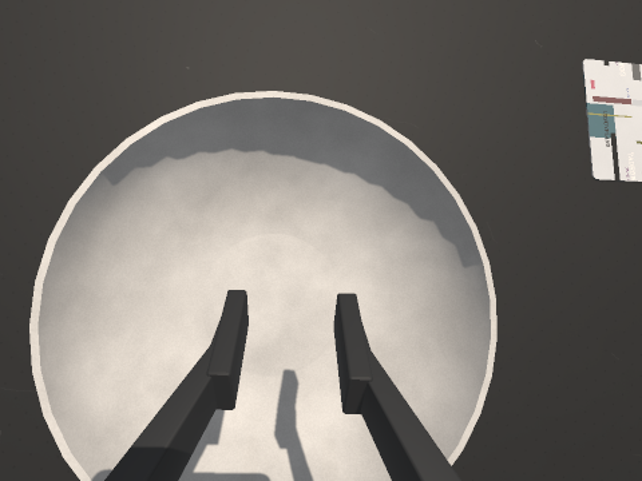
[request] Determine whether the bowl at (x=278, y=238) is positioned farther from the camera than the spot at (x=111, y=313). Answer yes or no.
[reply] yes
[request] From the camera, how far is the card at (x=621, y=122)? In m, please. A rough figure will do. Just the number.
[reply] 0.26
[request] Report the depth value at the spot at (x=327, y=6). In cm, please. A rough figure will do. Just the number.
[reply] 22
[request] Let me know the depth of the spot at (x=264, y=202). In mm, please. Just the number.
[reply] 193
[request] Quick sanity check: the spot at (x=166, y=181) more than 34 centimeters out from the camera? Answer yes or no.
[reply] no
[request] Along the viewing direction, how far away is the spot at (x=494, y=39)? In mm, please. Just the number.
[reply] 247
